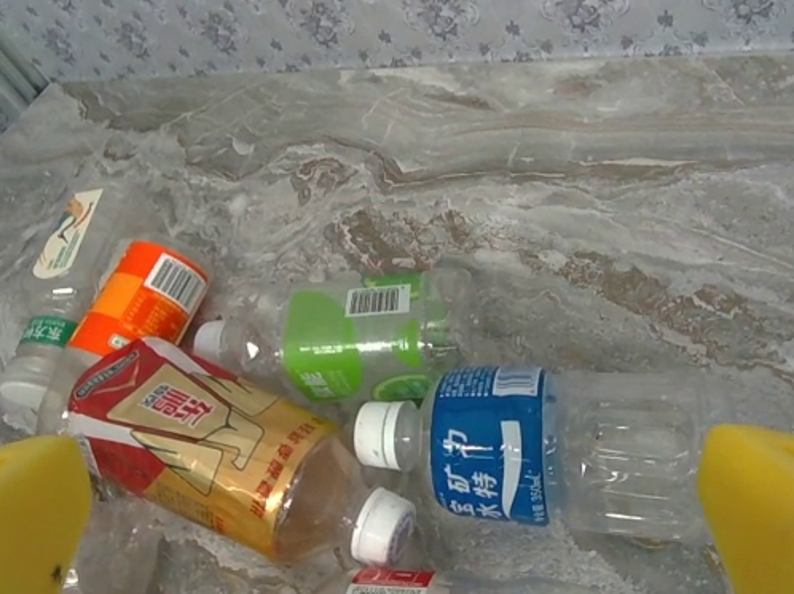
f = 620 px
gripper opening for the white-capped bottle @ (x=357, y=339): 6.2 centimeters
depth to the white-capped bottle @ (x=357, y=339): 30.8 centimeters
lens-to-blue-labelled bottle @ (x=531, y=446) distance: 24.6 centimeters
